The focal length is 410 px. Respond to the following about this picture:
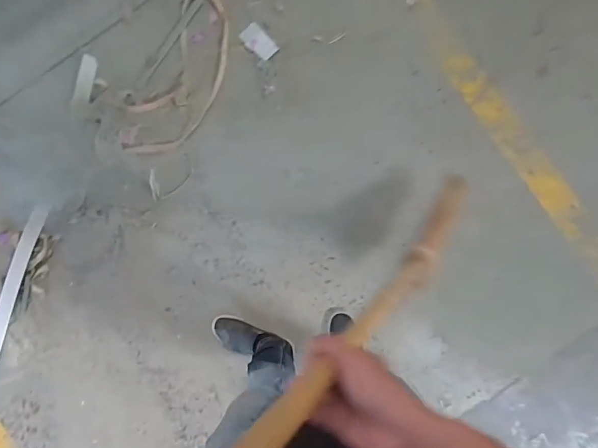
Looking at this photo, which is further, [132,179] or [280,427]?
[132,179]

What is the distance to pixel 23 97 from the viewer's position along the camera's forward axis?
1098mm

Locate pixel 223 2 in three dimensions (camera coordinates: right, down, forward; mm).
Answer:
(-238, -687, 1243)

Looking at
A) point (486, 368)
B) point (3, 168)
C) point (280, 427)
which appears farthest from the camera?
point (486, 368)

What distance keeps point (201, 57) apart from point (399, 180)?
2.375 ft

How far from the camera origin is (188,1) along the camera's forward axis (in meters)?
1.235

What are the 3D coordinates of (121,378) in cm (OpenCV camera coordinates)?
(-55.5, 48.5, 119.8)

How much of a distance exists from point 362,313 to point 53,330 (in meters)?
0.962

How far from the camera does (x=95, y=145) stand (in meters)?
1.148

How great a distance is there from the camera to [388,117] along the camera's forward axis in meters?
1.301

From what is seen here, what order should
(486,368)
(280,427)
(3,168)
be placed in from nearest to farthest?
(280,427)
(3,168)
(486,368)

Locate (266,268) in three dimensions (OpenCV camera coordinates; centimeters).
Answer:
(-10.8, 14.0, 127.6)

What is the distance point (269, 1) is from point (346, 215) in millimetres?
700

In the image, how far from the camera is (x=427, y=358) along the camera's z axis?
1302 mm

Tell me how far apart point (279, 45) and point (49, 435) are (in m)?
1.418

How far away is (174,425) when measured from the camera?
3.962 feet

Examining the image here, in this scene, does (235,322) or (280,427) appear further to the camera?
(235,322)

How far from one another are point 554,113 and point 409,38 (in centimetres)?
48.9

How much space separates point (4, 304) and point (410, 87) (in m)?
1.404

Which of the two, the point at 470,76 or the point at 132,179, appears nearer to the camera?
the point at 132,179

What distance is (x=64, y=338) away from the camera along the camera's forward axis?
1166 mm

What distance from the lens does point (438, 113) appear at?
1.325 metres

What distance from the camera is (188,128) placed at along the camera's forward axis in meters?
1.228
